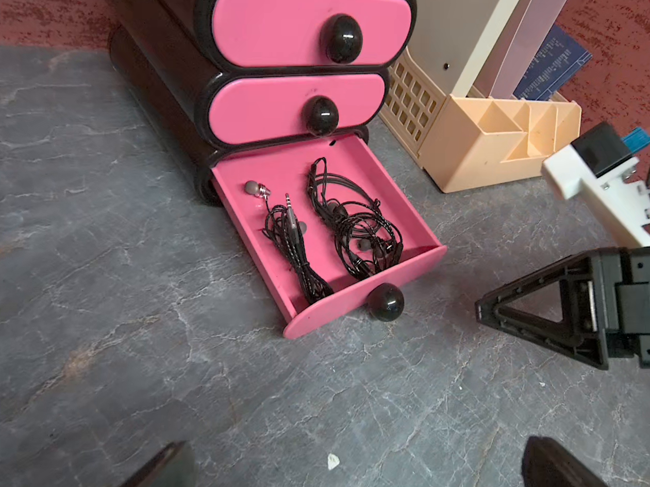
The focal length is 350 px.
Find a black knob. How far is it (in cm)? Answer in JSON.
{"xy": [341, 31], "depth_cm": 24.2}
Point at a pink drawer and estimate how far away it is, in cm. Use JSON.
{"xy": [276, 166], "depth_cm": 35.8}
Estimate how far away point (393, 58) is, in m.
0.321
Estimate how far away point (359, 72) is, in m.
0.308
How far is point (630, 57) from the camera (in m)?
0.572
